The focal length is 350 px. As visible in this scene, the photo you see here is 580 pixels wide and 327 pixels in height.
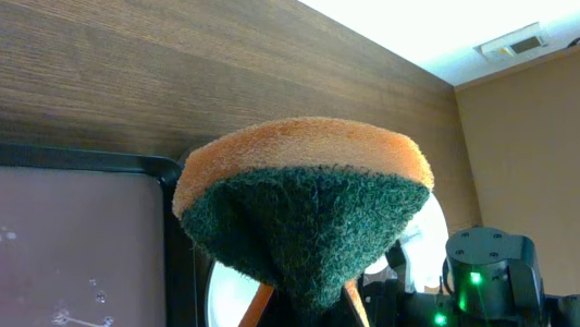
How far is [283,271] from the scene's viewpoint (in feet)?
0.242

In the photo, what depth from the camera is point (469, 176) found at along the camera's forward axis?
3.211 ft

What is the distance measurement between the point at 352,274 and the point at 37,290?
0.865ft

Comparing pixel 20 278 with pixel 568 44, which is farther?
pixel 568 44

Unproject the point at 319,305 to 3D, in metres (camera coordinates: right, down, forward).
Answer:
(0.006, 0.031, 0.075)

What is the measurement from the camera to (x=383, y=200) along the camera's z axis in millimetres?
67

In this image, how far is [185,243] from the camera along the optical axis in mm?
309

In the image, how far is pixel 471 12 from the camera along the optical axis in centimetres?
65.1

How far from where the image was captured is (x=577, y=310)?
28.3cm

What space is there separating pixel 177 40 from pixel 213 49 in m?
0.045

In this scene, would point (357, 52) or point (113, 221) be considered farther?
point (357, 52)

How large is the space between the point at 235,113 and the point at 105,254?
200 millimetres

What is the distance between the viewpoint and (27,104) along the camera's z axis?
10.82 inches

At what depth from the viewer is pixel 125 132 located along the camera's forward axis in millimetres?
321

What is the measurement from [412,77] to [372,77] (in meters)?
0.201

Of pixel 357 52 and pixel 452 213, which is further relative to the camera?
pixel 452 213

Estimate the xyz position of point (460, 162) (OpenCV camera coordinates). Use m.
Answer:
(0.475, -0.002, 0.950)

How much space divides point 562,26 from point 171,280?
92.9 centimetres

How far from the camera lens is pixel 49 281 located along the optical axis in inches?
10.13

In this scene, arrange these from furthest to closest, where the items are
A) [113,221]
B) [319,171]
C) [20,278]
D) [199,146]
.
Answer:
[199,146] → [113,221] → [20,278] → [319,171]

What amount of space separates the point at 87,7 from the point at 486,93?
3.289 ft

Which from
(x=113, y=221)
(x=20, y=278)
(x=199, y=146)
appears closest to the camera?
(x=20, y=278)

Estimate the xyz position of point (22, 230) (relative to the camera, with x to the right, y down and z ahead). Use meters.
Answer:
(-0.184, 0.046, 0.253)
